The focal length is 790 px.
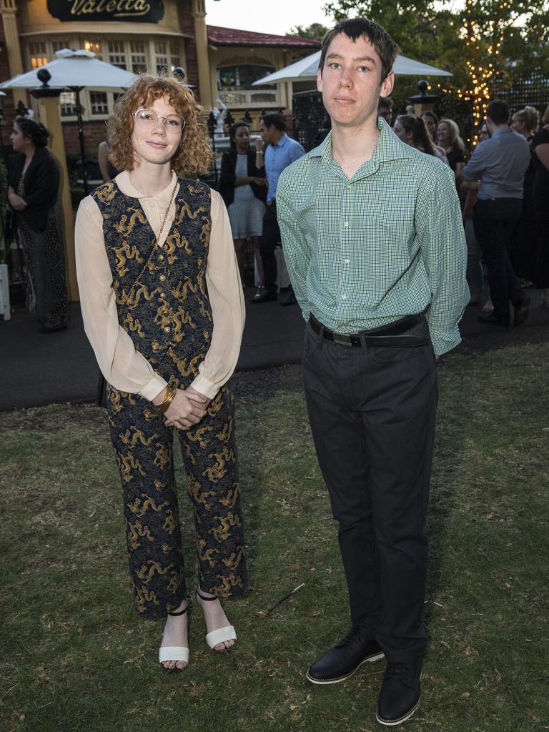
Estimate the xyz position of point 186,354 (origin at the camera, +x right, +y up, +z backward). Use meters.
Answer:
(-0.33, 0.04, -2.92)

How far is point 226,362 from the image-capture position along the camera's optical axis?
296cm

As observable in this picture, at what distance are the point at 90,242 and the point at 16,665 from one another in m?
1.79

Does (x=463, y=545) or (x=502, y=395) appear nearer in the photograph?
(x=463, y=545)

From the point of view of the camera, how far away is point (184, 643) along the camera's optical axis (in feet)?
10.5

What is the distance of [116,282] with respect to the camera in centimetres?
281

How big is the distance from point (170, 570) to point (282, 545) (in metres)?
1.10

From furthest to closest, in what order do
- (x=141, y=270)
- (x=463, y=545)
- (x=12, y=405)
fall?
(x=12, y=405), (x=463, y=545), (x=141, y=270)

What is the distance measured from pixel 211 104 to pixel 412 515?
29520 mm

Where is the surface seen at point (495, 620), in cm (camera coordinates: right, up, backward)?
(95, -109, -339)

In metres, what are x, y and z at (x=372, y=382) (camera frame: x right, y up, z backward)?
(0.32, -0.05, -2.58)

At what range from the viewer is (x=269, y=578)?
12.5 feet

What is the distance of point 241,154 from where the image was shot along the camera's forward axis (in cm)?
1015

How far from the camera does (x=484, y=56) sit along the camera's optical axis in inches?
972

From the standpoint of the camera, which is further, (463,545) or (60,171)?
(60,171)

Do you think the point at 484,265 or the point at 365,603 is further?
the point at 484,265

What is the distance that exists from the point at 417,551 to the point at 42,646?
1.70 m

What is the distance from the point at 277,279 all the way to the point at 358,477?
8051 millimetres

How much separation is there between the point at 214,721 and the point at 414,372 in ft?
4.83

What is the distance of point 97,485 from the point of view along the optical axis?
489 cm

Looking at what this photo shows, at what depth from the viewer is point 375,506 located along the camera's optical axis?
2.75 metres

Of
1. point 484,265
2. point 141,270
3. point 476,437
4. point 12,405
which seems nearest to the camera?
point 141,270

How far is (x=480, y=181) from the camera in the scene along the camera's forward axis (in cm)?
816
